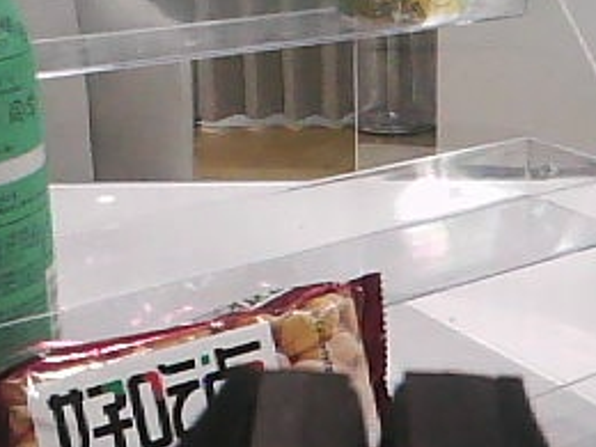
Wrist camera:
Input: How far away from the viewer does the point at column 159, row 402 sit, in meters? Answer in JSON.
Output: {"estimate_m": 0.346}
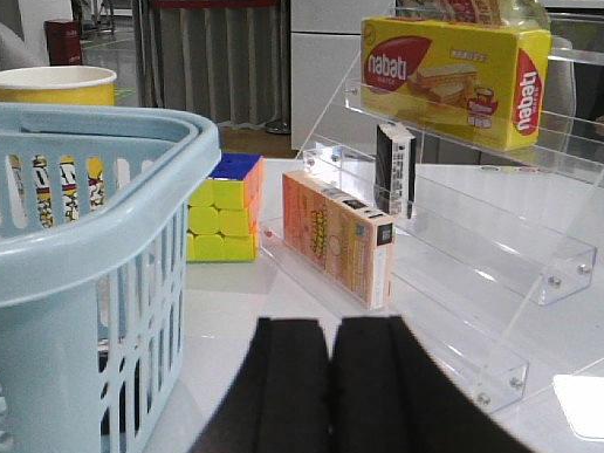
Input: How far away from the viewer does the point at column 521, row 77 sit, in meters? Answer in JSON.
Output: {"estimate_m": 0.425}
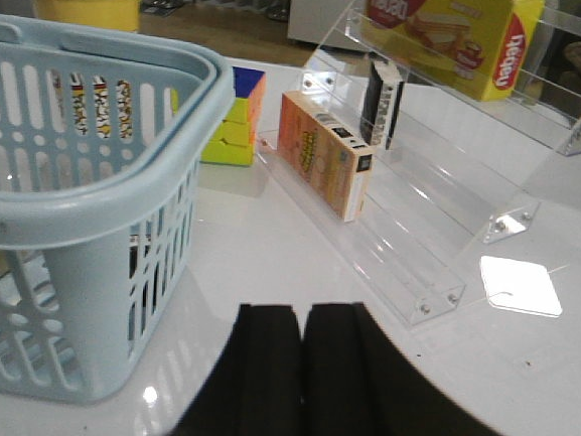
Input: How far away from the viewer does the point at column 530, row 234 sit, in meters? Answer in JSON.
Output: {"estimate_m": 0.543}
